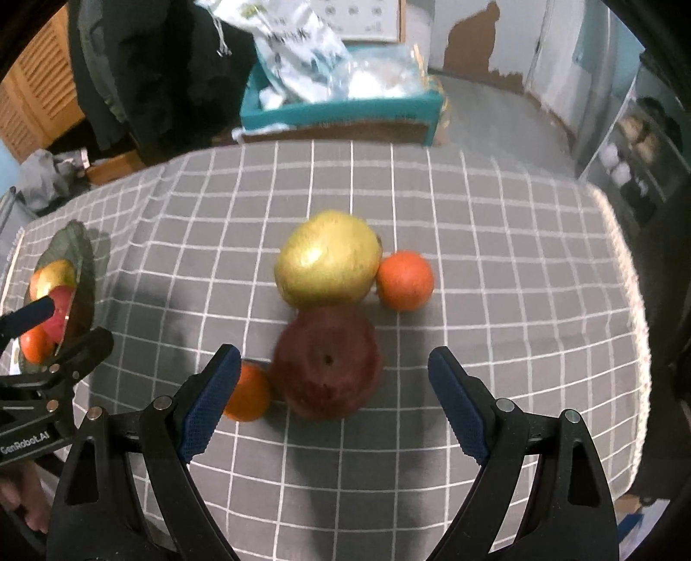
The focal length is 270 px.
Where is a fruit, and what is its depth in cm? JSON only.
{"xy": [327, 263], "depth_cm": 16.2}
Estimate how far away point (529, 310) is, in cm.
19.7
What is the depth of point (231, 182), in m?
0.262
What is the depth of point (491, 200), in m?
0.235
